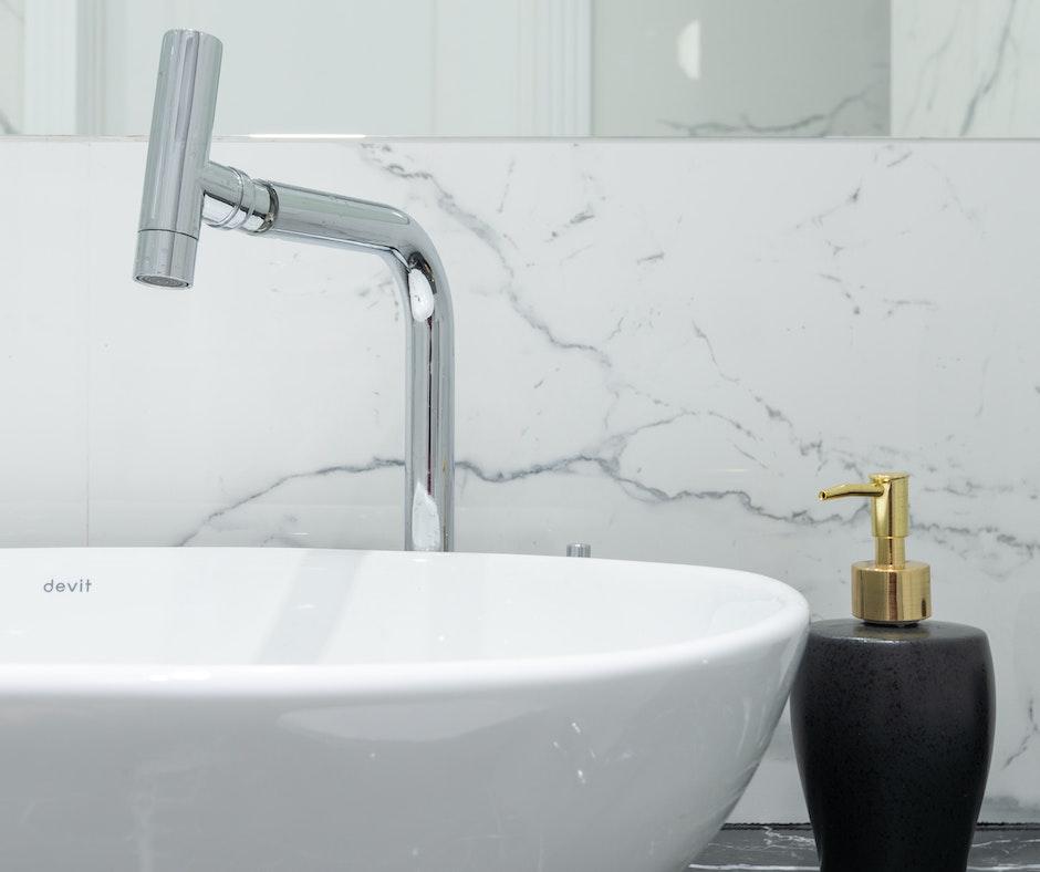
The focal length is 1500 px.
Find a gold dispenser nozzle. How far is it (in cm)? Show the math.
Location: (890, 562)
Edge pixels: (876, 473), (897, 623)
Size in the image = sqrt((897 - 876)**2 + (623 - 473)**2) = 151 px
Real size ~ 6.2 cm
Depth = focal length * real size / size in the image = 1500 * 6.2 / 151 = 61.6 cm
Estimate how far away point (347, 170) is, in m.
0.76
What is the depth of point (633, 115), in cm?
76.5
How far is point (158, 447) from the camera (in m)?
0.75
